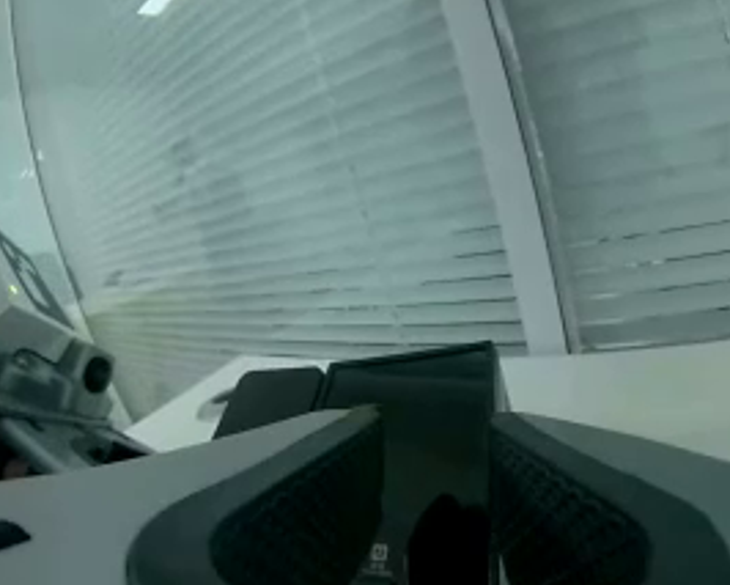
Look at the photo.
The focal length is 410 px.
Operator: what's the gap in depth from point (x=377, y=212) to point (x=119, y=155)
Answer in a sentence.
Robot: Relative to point (x=377, y=212), point (x=119, y=155) is further back by 22.3 centimetres.
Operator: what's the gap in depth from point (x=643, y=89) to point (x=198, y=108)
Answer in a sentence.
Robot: Relative to point (x=643, y=89), point (x=198, y=108) is further back by 25.5 centimetres.
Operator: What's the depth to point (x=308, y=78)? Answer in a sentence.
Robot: Point (x=308, y=78) has a depth from the camera of 37.3 centimetres.
